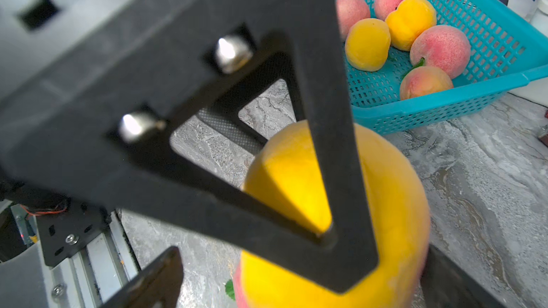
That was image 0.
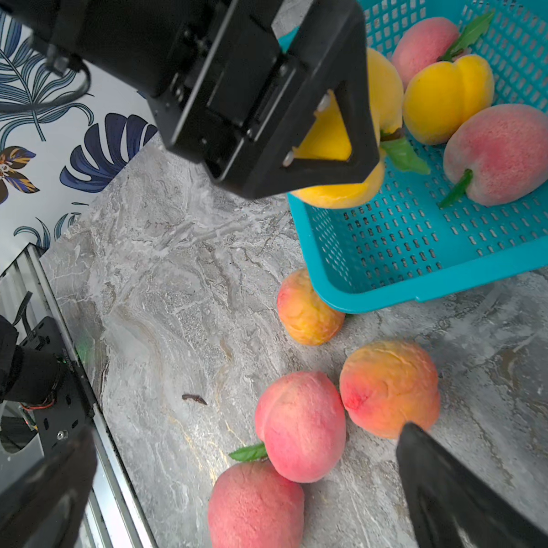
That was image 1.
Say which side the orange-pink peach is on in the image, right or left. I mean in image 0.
right

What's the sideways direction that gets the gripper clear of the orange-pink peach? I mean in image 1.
left

